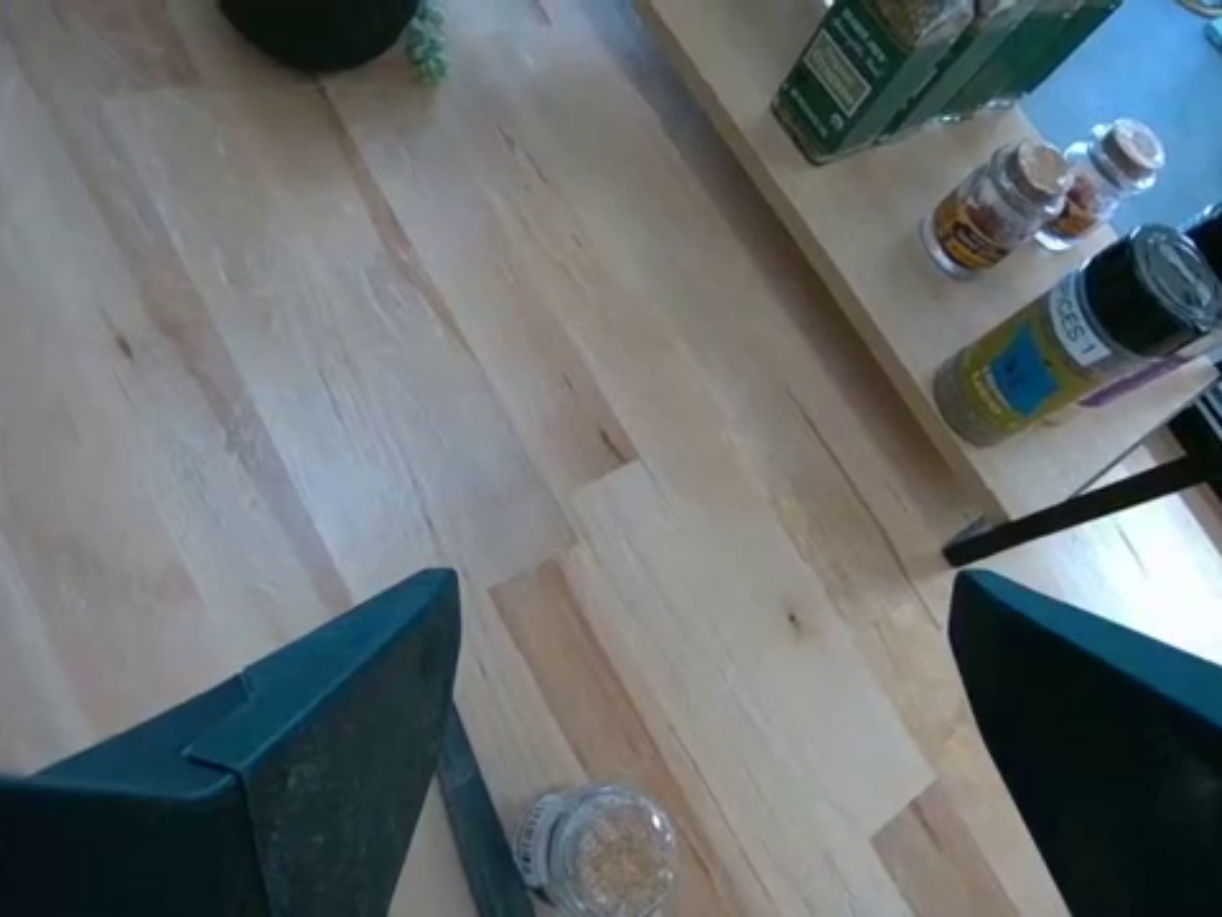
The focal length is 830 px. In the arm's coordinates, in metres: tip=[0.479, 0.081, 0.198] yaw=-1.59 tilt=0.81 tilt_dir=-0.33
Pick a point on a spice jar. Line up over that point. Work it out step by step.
Spice jar: pixel (986, 217)
Spot straight below the gripper: (478, 728)
Offset right in the image ≈ 0.202 m
Offset up in the image ≈ 0.221 m
Image right, in the arm's axes = (cos(yaw), sin(yaw)) = (cos(-1.59), sin(-1.59)) = (-0.019, -1.000)
Image up, in the arm's axes = (-sin(yaw), cos(yaw)) = (1.000, -0.019)
Move = offset right × image right + offset up × image up = 0.202 × (-0.019, -1.000) + 0.221 × (1.000, -0.019) = (0.217, -0.206) m
Target = tip + move = (0.479, 0.081) + (0.217, -0.206) = (0.696, -0.125) m
Distance to move = √(0.217² + (-0.206)²) = 0.299 m
Lined up to begin with (within 0.02 m)? 0.299 ≥ 0.02, so no
